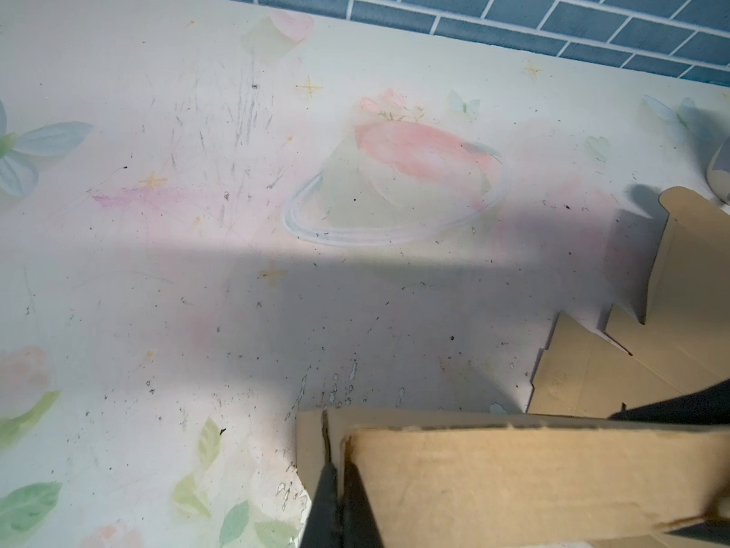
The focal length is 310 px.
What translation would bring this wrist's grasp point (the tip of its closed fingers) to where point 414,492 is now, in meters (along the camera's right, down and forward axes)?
(0.025, 0.007, 0.006)

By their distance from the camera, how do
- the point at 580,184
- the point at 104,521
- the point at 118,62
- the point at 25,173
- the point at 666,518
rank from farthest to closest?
the point at 580,184 → the point at 118,62 → the point at 25,173 → the point at 104,521 → the point at 666,518

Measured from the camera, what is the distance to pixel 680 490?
0.408ft

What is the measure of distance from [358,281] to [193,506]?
0.207m

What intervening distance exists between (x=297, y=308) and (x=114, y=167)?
0.687 feet

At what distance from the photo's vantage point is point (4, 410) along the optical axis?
0.608ft

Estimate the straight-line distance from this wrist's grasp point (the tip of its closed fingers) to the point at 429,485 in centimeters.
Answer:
3.1

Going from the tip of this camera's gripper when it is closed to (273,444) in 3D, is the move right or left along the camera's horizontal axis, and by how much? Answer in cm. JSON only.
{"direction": "left", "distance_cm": 6.1}

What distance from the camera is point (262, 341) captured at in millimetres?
248

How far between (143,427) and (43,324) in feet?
0.355

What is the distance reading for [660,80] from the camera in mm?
564

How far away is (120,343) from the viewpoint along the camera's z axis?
0.219m

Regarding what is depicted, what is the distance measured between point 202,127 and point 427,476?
34.7 centimetres

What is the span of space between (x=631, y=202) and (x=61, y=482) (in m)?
0.637

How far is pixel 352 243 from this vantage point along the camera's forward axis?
305 millimetres

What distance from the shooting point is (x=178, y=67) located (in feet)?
1.088

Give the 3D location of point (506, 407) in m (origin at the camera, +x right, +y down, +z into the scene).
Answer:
(0.126, 0.114, 0.283)

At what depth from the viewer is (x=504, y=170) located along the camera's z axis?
1.306 feet

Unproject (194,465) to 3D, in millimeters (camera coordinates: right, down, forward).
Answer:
(-124, 129, 204)

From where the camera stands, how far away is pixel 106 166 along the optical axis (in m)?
0.270

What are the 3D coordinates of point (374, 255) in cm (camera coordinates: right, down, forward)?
(0.8, -1.5, 30.6)

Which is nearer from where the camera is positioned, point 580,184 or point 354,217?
point 354,217

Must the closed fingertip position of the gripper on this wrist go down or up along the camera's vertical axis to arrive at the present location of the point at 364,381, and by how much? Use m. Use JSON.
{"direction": "down", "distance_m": 0.028}

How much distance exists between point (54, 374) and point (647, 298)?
0.566 m

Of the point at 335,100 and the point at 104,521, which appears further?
the point at 335,100

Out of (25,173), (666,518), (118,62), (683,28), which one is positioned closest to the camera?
(666,518)

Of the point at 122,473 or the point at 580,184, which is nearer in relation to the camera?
the point at 122,473
